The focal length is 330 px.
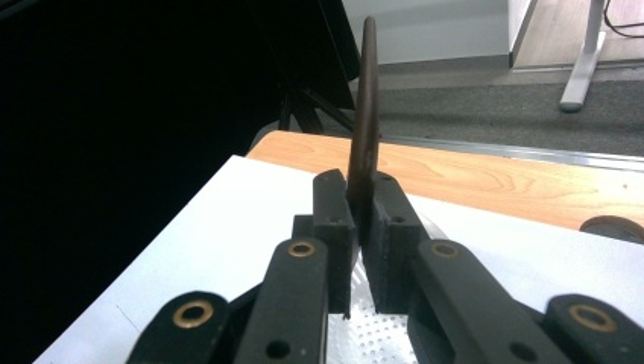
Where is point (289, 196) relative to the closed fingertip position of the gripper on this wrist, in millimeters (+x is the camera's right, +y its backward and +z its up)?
(-55, -365, -15)

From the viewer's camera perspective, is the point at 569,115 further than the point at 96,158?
Yes

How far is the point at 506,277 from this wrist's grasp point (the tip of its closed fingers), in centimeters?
24.8

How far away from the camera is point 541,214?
337mm

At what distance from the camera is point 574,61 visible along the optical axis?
1328 mm

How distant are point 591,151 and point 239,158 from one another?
3.606ft

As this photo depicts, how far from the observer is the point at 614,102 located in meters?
1.127

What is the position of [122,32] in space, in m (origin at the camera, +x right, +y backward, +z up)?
(-0.590, -0.971, 0.442)

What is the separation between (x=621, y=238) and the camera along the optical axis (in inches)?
11.82

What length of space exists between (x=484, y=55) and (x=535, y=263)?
1.482 m

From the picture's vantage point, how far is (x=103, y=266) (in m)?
1.045

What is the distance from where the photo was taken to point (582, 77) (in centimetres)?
120.6

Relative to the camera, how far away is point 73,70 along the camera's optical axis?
0.898m

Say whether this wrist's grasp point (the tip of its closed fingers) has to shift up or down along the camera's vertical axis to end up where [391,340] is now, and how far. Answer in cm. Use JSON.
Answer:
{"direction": "down", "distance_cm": 13.2}

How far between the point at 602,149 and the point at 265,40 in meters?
1.237

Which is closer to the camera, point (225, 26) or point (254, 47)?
point (225, 26)

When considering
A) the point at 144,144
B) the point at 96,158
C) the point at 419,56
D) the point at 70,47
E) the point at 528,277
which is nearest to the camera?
the point at 528,277

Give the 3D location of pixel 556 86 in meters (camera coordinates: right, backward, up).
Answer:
(0.915, -1.274, 0.368)

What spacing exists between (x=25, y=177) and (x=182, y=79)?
0.531m

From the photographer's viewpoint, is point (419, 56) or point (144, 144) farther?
point (419, 56)

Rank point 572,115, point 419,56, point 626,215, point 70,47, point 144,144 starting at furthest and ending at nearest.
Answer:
point 419,56 → point 572,115 → point 144,144 → point 70,47 → point 626,215

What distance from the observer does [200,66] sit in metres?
1.180

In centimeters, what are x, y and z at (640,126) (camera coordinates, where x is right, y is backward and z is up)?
(99.8, -102.8, 17.2)

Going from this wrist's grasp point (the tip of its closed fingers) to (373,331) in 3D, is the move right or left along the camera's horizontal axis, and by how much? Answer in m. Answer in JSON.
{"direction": "right", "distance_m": 0.038}

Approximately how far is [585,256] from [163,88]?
1167 mm

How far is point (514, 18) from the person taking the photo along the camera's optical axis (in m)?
1.411

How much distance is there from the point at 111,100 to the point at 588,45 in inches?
67.10
